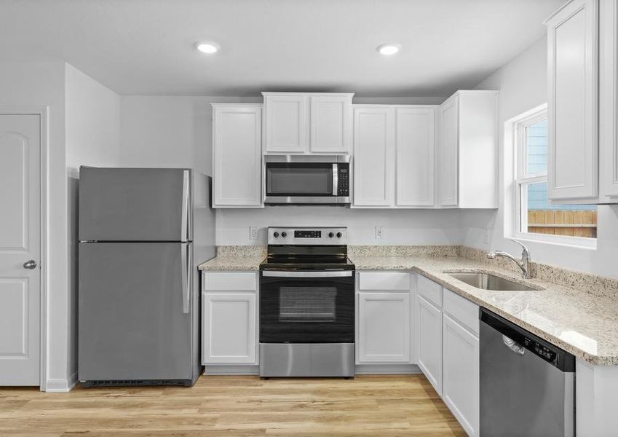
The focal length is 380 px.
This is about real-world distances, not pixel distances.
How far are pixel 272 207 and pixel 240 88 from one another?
3.64ft

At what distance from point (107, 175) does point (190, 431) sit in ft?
6.03

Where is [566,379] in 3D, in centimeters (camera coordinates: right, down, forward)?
(85, 53, 124)

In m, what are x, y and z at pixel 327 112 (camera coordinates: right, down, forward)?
(0.16, -0.91, 3.26)

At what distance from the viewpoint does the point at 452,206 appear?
3.09 meters

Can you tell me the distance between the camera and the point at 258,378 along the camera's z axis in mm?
3025

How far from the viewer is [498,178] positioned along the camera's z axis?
9.79 ft

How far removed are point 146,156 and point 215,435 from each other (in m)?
2.54

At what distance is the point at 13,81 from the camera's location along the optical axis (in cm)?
278

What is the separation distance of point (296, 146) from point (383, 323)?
1.63m

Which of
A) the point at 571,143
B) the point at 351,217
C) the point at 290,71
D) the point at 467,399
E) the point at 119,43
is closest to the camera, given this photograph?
the point at 571,143

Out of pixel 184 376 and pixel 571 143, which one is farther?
pixel 184 376

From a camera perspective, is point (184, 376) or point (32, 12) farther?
point (184, 376)

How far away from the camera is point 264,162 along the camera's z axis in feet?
10.7

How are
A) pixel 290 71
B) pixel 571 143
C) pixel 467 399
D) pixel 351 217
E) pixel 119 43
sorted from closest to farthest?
1. pixel 571 143
2. pixel 467 399
3. pixel 119 43
4. pixel 290 71
5. pixel 351 217

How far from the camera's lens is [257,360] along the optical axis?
2986 millimetres

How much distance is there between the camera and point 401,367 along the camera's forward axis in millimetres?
3094

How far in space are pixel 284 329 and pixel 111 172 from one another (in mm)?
1750

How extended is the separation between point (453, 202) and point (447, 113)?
764 mm

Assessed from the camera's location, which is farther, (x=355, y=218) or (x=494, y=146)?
(x=355, y=218)

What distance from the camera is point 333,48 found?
2547 mm

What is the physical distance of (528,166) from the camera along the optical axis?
2.75 metres

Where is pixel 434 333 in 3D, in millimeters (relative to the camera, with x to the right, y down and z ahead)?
(858, 786, 2572)
